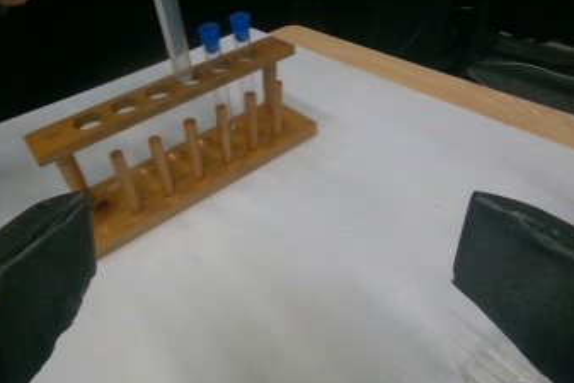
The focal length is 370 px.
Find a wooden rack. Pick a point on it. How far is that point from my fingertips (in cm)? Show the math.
Where the fingertips would meet: at (265, 205), depth: about 11.2 cm
Wooden rack: at (152, 189), depth: about 31.6 cm
Forward = object depth - fingertip depth = 31.6 - 11.2 = 20.4 cm
Right of the fingertips: about -8.0 cm
Down from the fingertips: about -0.1 cm
Total distance = sqrt(forward^2 + right^2 + down^2) = sqrt(20.4^2 + (-8.0)^2 + (-0.1)^2) = 21.9 cm
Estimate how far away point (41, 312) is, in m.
0.068
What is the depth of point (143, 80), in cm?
50.4
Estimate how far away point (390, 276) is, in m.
0.253
